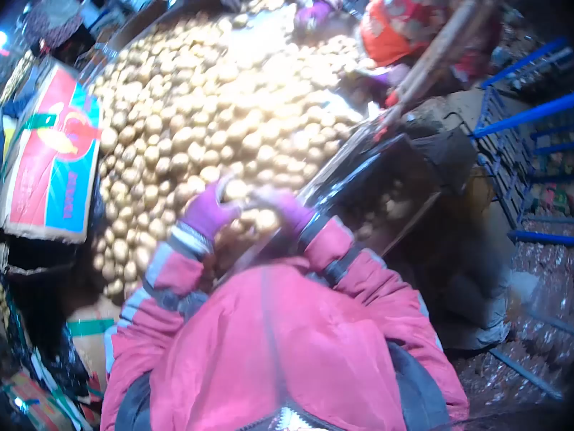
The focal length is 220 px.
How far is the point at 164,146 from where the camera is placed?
1.511ft

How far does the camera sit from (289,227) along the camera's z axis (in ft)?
1.35

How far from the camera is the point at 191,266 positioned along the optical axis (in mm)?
322

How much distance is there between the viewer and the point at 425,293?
2.75 metres

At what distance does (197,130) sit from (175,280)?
0.37 meters

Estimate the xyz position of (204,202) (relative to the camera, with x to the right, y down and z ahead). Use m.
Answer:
(-0.138, -0.023, 0.353)

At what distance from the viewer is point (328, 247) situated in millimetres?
393

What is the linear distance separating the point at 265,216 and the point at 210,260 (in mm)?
242

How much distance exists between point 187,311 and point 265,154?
1.291 ft

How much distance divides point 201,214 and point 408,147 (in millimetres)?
806

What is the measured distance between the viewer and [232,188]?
0.41 meters

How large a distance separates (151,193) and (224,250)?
9.20 inches

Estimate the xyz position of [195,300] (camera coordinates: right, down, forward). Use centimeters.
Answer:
(-15.1, 14.0, 32.5)

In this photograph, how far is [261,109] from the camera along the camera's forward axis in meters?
0.55

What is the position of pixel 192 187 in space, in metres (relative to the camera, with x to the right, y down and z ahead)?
(-0.231, -0.070, 0.502)

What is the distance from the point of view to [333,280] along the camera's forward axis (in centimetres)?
36.1

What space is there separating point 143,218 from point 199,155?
0.21 meters

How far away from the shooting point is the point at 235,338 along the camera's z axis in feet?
0.62
